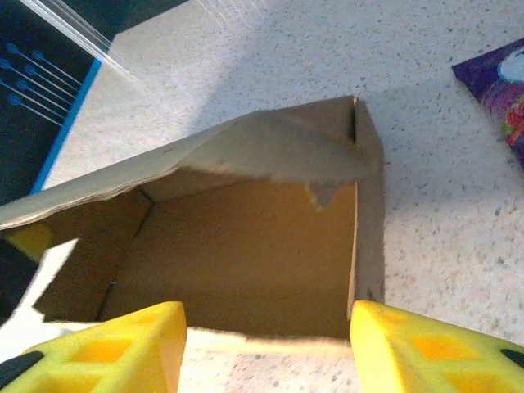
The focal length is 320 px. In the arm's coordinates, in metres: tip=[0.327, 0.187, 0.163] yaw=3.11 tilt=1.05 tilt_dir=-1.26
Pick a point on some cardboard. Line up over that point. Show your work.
Cardboard: pixel (248, 220)
Where the gripper would land: (388, 347)
Offset right in the picture ≈ -0.099 m
Offset up in the picture ≈ 0.108 m
Picture right, in the arm's axes = (cos(yaw), sin(yaw)) = (cos(3.11), sin(3.11)) = (-1.000, 0.032)
Picture up, in the arm's axes = (-sin(yaw), cos(yaw)) = (-0.032, -1.000)
Move = offset right × picture right + offset up × picture up = -0.099 × (-1.000, 0.032) + 0.108 × (-0.032, -1.000) = (0.096, -0.111) m
Target = tip + move = (0.327, 0.187) + (0.096, -0.111) = (0.423, 0.076) m
Length of the move = √(0.096² + (-0.111)²) = 0.147 m
Lined up already (within 0.02 m)? 0.147 ≥ 0.02, so no
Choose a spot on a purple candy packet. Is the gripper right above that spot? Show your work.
Purple candy packet: pixel (492, 75)
Where the gripper would land: (388, 347)
Offset right in the picture ≈ 0.106 m
Offset up in the picture ≈ 0.162 m
Picture right, in the arm's axes = (cos(yaw), sin(yaw)) = (cos(3.11), sin(3.11)) = (-1.000, 0.032)
Picture up, in the arm's axes = (-sin(yaw), cos(yaw)) = (-0.032, -1.000)
Move = offset right × picture right + offset up × picture up = 0.106 × (-1.000, 0.032) + 0.162 × (-0.032, -1.000) = (-0.111, -0.159) m
Target = tip + move = (0.327, 0.187) + (-0.111, -0.159) = (0.216, 0.028) m
Length of the move = √((-0.111)² + (-0.159)²) = 0.194 m
Lined up (within 0.02 m)? 0.194 ≥ 0.02, so no
